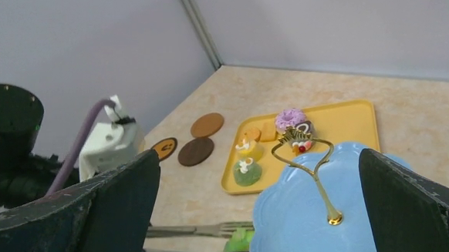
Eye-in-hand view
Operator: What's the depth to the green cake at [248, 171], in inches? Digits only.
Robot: 24.9
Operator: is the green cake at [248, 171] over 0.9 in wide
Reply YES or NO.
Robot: YES.
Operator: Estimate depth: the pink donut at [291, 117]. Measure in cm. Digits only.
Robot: 71.1
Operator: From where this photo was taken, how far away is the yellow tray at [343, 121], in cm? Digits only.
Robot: 69.5
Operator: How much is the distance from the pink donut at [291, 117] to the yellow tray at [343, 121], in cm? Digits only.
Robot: 11.0
